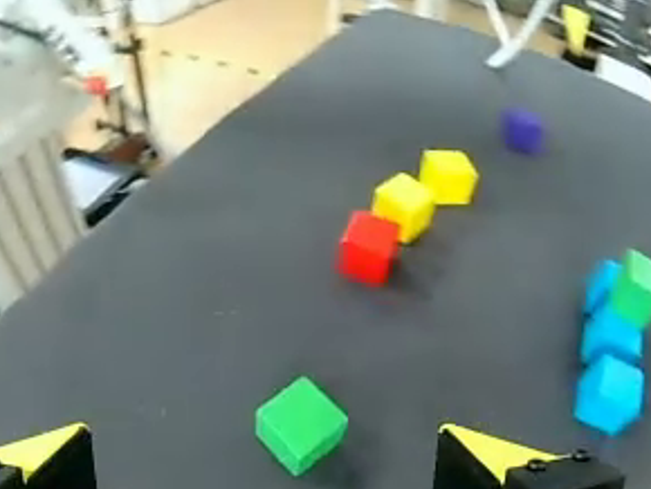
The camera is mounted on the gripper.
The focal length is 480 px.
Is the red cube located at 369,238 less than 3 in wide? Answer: Yes.
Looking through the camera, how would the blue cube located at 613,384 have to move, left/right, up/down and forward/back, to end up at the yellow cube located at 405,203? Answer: Left by 4.0 in, then up by 4.2 in, then forward by 3.6 in.
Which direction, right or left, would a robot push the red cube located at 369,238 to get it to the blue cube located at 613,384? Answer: Right.
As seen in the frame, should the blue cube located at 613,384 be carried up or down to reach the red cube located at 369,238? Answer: Up.
